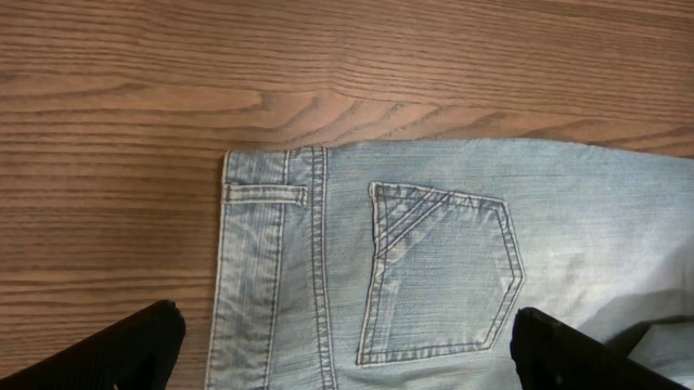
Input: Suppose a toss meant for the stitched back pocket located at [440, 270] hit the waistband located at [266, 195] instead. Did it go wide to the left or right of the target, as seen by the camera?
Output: left
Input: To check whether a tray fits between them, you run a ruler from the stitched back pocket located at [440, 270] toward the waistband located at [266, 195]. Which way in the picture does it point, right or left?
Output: left
